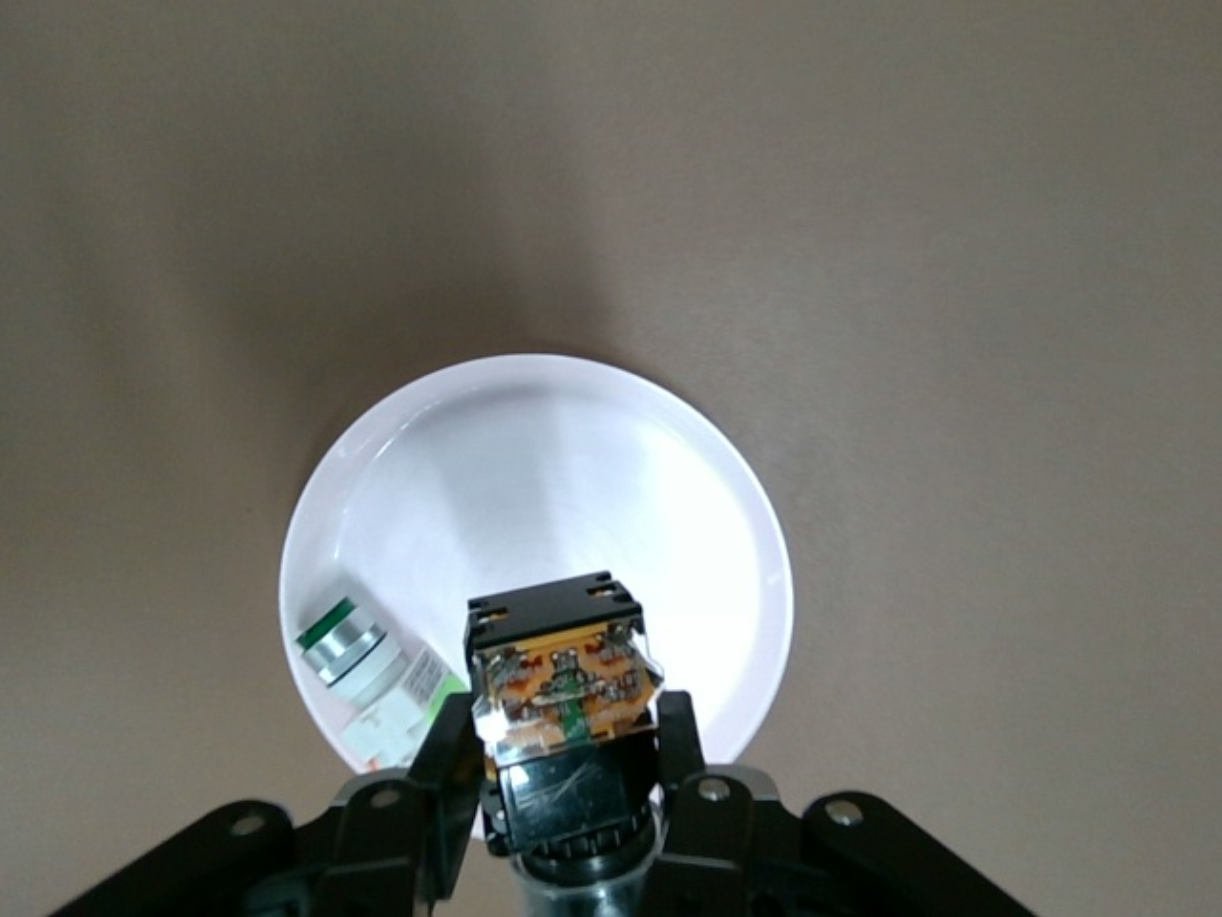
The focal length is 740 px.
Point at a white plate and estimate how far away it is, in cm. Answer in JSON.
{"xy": [506, 472], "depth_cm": 27.2}
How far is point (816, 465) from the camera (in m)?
0.275
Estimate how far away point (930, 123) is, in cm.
25.5
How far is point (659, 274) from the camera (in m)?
0.263
